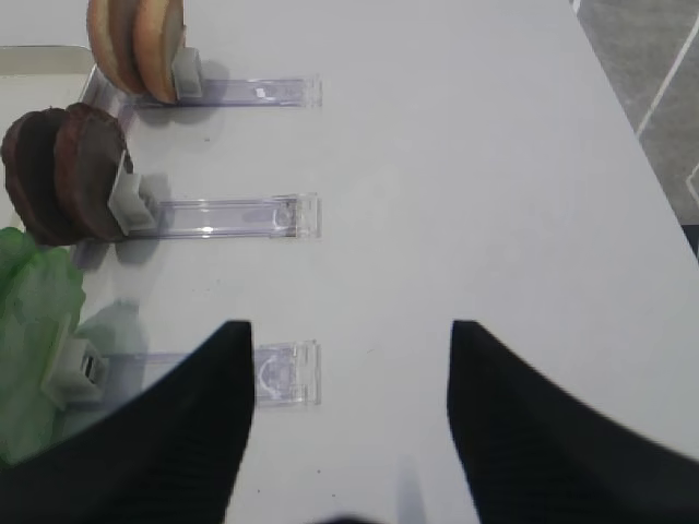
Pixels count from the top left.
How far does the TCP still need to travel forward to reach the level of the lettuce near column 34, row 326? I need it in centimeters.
10.9 centimeters.
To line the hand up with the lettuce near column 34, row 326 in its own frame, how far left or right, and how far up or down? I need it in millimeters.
Left: 143 millimeters, then down: 56 millimeters.
